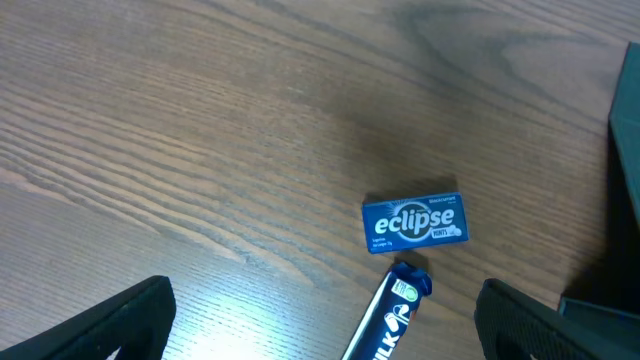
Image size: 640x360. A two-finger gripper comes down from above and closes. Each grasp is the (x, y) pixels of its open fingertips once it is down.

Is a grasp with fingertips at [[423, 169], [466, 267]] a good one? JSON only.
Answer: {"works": true}

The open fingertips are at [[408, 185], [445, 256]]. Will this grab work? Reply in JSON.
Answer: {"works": true}

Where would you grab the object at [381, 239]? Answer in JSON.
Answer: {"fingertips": [[402, 191], [413, 256]]}

